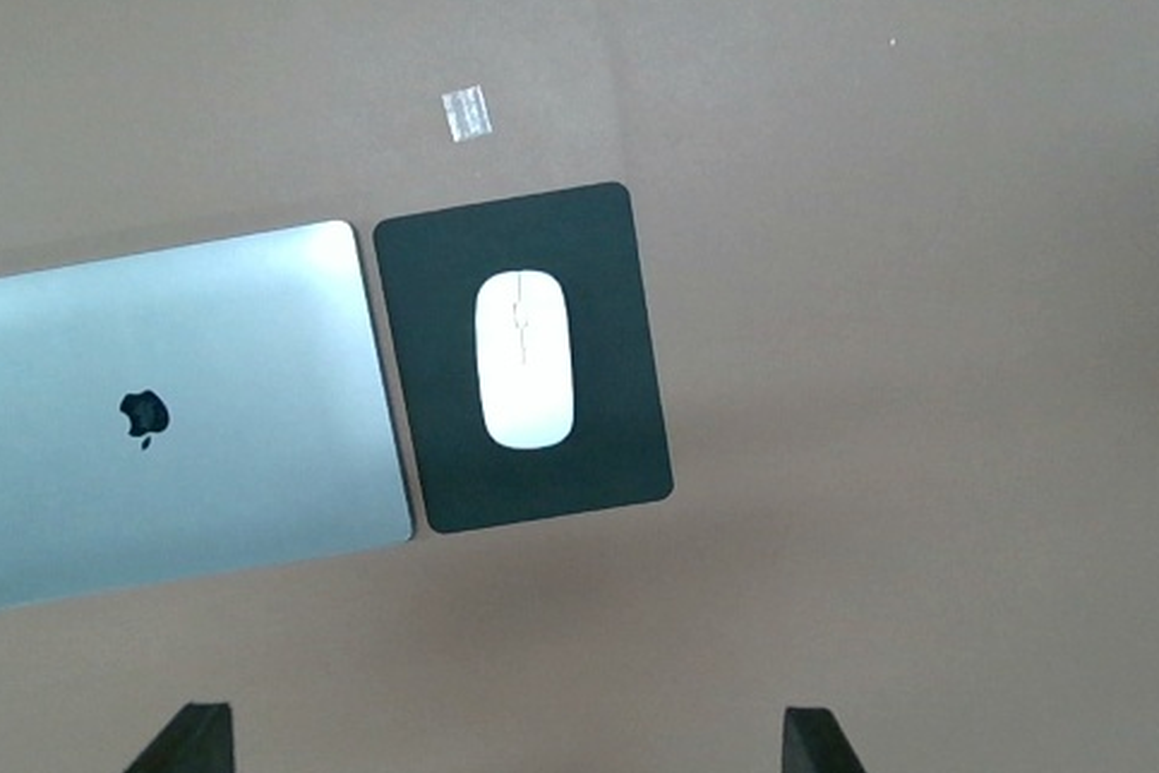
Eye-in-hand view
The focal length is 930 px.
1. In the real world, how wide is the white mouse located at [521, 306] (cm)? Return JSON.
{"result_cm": 5.7}
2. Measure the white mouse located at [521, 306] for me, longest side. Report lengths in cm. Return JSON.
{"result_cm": 11.2}
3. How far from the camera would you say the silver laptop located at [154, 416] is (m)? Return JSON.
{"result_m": 0.595}
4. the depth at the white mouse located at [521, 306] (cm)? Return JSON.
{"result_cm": 58.4}
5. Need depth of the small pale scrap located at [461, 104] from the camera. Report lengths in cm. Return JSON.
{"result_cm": 57.4}
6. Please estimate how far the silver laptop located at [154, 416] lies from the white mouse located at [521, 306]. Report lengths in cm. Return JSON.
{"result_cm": 24.7}
